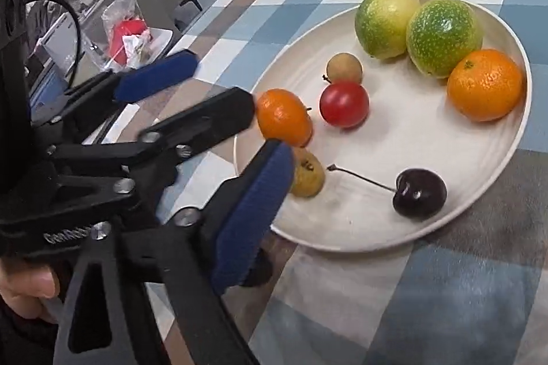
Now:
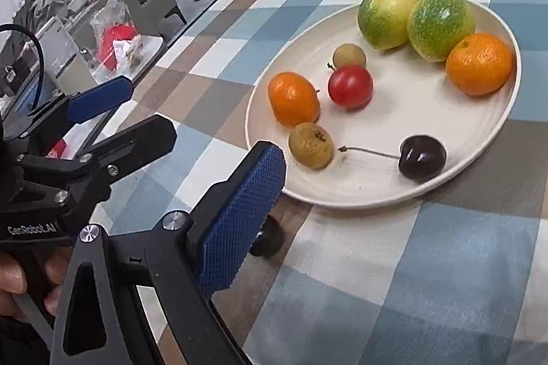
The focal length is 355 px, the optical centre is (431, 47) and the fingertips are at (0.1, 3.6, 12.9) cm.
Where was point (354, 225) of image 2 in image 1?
[344, 265]
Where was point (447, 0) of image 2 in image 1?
[450, 10]
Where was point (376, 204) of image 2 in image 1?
[365, 250]
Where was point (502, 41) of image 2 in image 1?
[511, 59]
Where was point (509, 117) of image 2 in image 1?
[518, 148]
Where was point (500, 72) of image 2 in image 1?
[507, 97]
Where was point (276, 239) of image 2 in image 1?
[265, 269]
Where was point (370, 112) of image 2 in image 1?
[366, 133]
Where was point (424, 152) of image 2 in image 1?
[421, 189]
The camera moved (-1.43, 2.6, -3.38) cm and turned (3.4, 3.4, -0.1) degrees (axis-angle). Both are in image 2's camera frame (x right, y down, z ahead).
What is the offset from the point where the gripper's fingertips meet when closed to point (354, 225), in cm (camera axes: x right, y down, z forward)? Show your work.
In image 1: (344, 265)
Lens distortion: too large to triangulate
Estimated depth ≈ 20.7 cm
Right of the camera ≈ -5.0 cm
Down from the camera ≈ 11.7 cm
From the fingertips = (right, down, depth) - fingertips = (-5.0, 11.7, 20.7) - (0.1, 3.6, 12.9) = (-5.1, 8.1, 7.8) cm
Would closing now pinch that exact spot? no
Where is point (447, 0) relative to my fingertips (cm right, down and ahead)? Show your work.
In image 1: (450, 10)
Lens distortion: small
Without the rotation = (450, 10) rotated by (-3.4, -3.4, 0.1) degrees = (429, 31)
Disparity in y = 31 - 0 = 31 px
Pixels from centre = 31 - 47 = -16 px
Depth = (focal length × move down - pixels from centre × move ahead) / disparity = (355 × 2.6 - (-16) × (-3.38)) / 31 = (923 - 54.08) / 31 = 868.92 / 31 = 28.0 cm
Right of the camera = (x - centre x) × depth / focal length = (447 - 431) × 28.0 / 355 = 1.3 cm
Down from the camera = (y - centre y) × depth / focal length = (0 - 47) × 28.0 / 355 = -3.7 cm
From the fingertips = (right, down, depth) - fingertips = (1.3, -3.7, 28.0) - (0.1, 3.6, 12.9) = (1.2, -7.3, 15.1) cm
Would closing now pinch that exact spot? no
